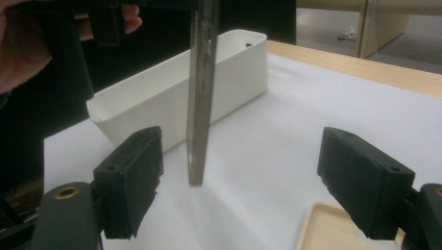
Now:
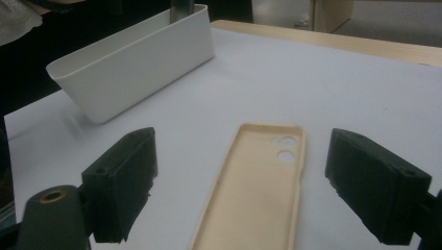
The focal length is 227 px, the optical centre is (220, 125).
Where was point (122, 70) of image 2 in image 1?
[167, 110]
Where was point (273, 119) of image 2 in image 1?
hidden
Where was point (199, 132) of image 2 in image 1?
[256, 201]
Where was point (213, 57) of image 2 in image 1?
[264, 92]
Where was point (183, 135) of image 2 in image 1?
[236, 202]
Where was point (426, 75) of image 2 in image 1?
out of view
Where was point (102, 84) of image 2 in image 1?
[144, 126]
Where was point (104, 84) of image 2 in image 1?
[146, 126]
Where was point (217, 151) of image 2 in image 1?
[281, 237]
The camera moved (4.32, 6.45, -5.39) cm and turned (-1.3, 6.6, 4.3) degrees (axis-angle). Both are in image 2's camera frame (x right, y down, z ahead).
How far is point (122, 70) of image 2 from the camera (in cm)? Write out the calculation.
Same point in image 1: (167, 110)
Lens distortion: small
Without the rotation = (167, 110) rotated by (1.3, -6.6, -4.3) degrees = (137, 109)
Parallax in y = 109 − 70 = 39 px
Pixels from centre = 109 − 125 = -16 px
Depth = (focal length × move down − pixels from centre × move ahead) ÷ parallax = (227 × 6.45 − (-16) × (-5.39)) ÷ 39 = (1464.15 − 86.24) ÷ 39 = 1377.91 ÷ 39 = 35.3 cm
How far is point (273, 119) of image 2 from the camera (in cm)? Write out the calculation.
Same point in image 1: hidden, so can't triangulate
Depth ≈ 29.1 cm
